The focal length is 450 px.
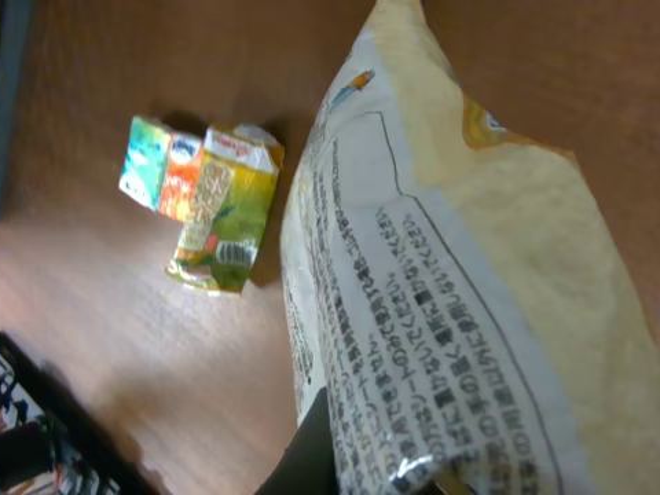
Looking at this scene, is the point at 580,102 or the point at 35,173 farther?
the point at 35,173

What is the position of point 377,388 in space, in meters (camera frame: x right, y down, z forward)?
(0.007, 0.020, 0.062)

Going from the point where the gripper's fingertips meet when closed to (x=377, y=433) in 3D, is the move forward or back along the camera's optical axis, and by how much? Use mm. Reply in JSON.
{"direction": "back", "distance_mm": 35}

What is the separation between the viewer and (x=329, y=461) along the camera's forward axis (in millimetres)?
64

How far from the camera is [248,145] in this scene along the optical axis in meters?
0.336

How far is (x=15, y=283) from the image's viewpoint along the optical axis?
61.4cm

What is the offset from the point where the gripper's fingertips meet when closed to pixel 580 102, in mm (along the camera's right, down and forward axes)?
(145, -121, 162)

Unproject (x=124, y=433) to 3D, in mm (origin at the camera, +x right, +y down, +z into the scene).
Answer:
(-231, 210, 510)

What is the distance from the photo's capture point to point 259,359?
1.306ft

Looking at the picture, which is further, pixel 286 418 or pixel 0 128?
pixel 0 128

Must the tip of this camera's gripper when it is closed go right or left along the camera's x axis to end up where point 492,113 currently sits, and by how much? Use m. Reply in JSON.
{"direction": "right", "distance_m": 0.102}

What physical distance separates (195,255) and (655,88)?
317mm

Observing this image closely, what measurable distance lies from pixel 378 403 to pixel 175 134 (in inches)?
15.25

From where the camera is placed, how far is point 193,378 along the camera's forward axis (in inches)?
17.49

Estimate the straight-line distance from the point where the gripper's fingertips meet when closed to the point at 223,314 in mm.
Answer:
339

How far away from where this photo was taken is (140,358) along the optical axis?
48.5 cm

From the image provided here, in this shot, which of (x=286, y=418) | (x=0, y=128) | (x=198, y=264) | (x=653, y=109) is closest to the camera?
(x=653, y=109)

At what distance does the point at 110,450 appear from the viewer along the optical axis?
1.721 feet

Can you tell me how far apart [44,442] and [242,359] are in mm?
298

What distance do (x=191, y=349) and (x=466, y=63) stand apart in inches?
13.80

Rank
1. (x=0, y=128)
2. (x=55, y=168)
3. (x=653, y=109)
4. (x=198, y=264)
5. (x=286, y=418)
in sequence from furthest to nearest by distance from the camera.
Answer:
(x=0, y=128)
(x=55, y=168)
(x=286, y=418)
(x=198, y=264)
(x=653, y=109)

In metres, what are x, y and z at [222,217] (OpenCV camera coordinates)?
(-0.082, -0.023, 0.346)

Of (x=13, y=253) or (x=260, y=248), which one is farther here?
(x=13, y=253)

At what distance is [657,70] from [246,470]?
437 mm

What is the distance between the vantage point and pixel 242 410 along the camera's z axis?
413 millimetres

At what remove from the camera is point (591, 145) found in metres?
0.256
